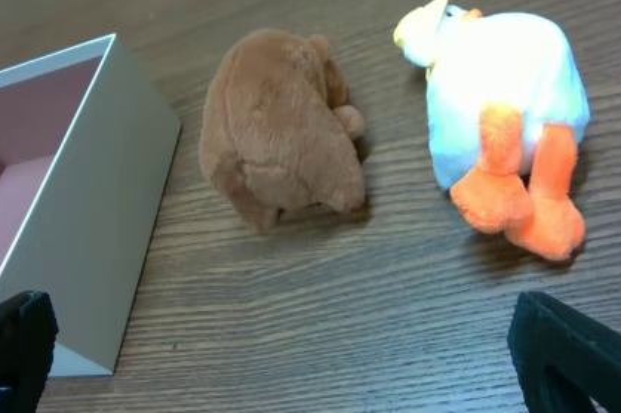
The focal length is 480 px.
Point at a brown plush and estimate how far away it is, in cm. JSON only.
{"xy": [282, 126], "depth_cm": 23.3}
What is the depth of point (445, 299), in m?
0.222
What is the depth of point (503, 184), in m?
0.201
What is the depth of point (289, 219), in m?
0.285
